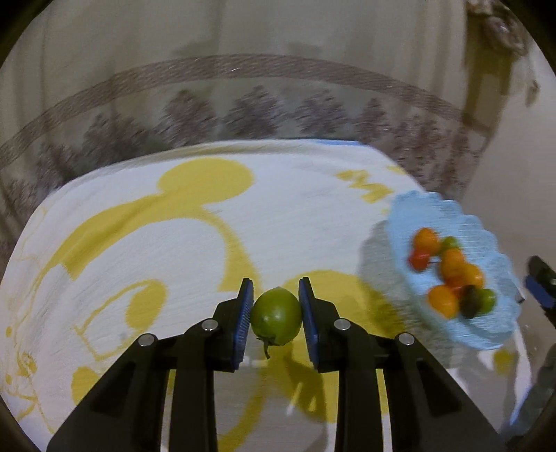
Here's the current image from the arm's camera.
What is the depth value of the green tomato-like fruit at column 276, row 316, in cm?
Answer: 9.9
If you stretched a string from the light blue lattice basket at column 434, row 216 straight to the green tomato-like fruit at column 276, row 316, how long would it be, in cm?
Answer: 26.8
Camera-to-spot at column 156, row 193 range, in cm?
Answer: 27.2
Where along the depth axis is the light blue lattice basket at column 434, row 216, counting from the camera, in cm?
Answer: 23.8
i need the depth for the spot at column 226, row 106
In cm, please.
Answer: 37.9
Find the distance between the spot at column 452, row 187 and the camera. In cm, please.
Answer: 71.7
What's the depth to the spot at column 390, row 73, in cm?
Answer: 38.1
